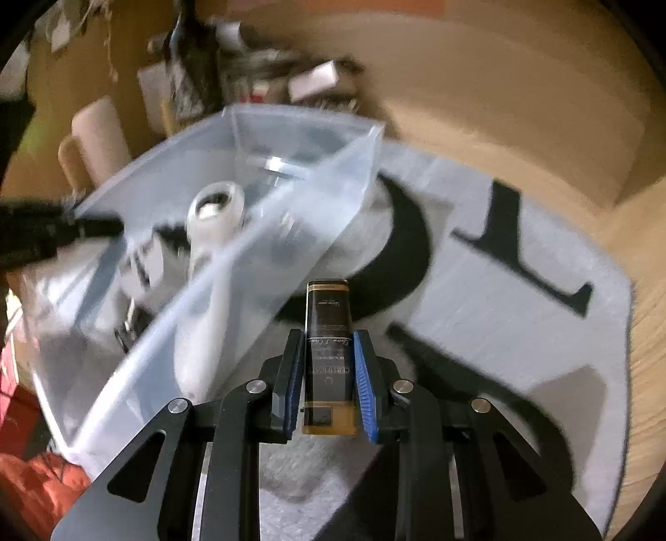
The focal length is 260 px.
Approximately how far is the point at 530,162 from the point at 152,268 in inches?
16.79

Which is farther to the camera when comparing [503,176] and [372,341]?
[503,176]

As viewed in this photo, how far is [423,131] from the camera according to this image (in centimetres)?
31.3

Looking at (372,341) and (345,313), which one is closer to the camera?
(345,313)

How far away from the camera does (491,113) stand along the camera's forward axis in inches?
9.36

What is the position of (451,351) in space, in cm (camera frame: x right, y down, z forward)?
(7.6, 4.6, 14.0)

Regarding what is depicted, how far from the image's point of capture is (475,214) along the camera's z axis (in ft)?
0.72

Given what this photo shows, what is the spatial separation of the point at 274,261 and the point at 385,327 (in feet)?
0.25

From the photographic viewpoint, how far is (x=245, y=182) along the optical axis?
0.25 meters

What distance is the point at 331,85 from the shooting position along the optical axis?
0.26 meters

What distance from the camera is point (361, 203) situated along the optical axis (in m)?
0.22

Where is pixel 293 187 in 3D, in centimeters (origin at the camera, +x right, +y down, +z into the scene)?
(-1.5, -4.1, 11.2)

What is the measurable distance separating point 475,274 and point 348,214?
0.372 feet

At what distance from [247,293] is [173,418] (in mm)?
68

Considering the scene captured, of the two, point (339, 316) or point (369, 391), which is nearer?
point (369, 391)

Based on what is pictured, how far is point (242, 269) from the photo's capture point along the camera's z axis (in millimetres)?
103

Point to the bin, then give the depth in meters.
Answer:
(291, 200), 0.112 meters

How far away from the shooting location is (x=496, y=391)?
12.1cm
